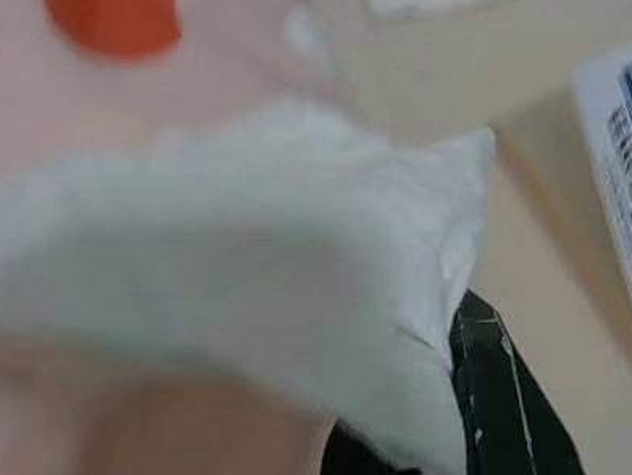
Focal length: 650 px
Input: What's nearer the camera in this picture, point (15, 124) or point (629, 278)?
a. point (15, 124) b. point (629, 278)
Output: a. point (15, 124)
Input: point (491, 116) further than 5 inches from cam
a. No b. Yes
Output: b. Yes
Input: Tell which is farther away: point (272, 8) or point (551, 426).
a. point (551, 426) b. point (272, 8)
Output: b. point (272, 8)
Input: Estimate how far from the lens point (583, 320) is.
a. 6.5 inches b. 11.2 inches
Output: b. 11.2 inches
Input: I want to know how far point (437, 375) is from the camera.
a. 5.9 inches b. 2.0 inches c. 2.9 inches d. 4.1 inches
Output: c. 2.9 inches
